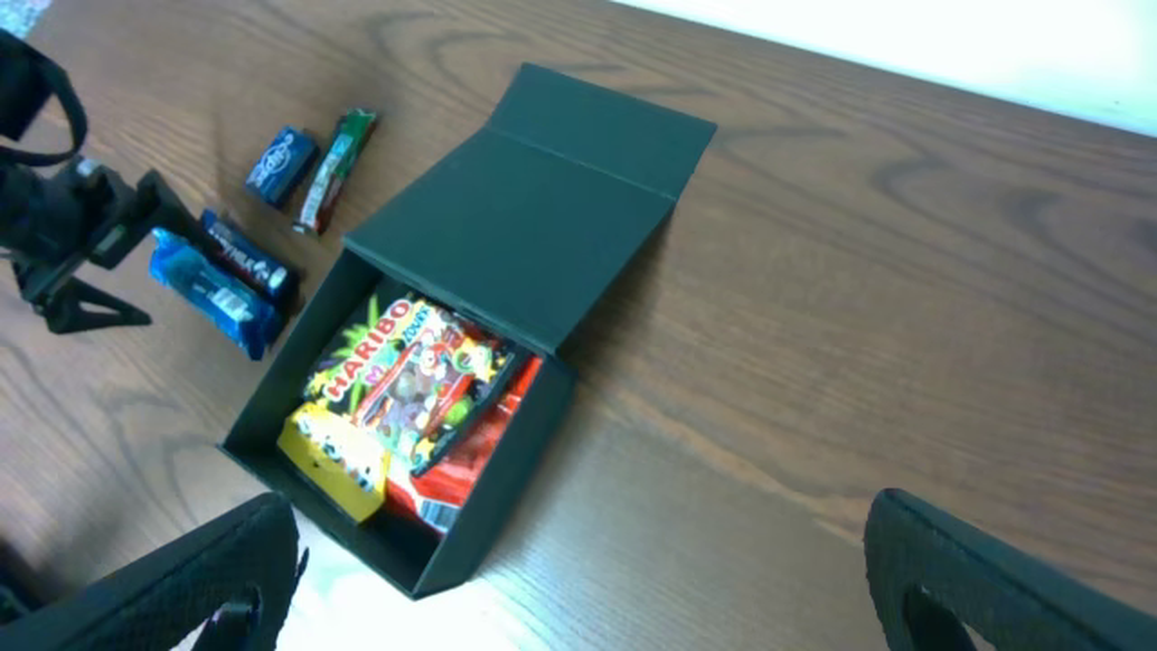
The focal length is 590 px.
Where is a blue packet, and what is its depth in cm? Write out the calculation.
Pixel: (183, 270)
Endpoints: (197, 306), (224, 273)
Apparent size = √((224 − 197)² + (306 − 273)²) = 43 px
Real size ≈ 3.8 cm
Distance = focal length × real size ÷ apparent size = 590 × 3.8 ÷ 43 = 52.1 cm
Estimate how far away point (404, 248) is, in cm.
45.2
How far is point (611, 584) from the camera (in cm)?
41.8
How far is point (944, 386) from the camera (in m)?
0.401
